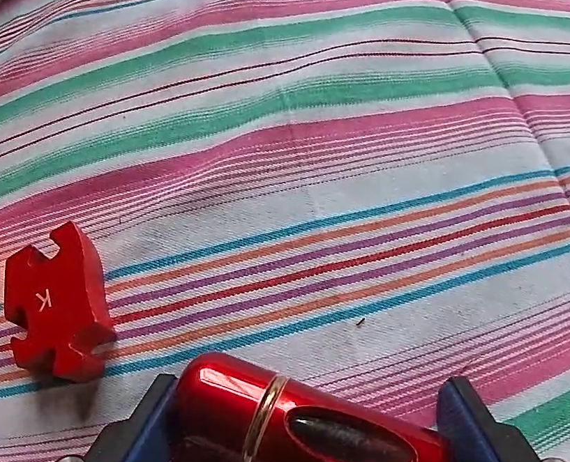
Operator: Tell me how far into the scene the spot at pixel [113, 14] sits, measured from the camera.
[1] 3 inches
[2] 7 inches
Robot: 2
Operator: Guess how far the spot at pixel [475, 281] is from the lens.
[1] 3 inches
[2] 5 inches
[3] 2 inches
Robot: 2
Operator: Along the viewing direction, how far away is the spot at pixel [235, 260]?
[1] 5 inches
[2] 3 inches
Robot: 1
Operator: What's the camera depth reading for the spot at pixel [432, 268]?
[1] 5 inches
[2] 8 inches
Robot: 1
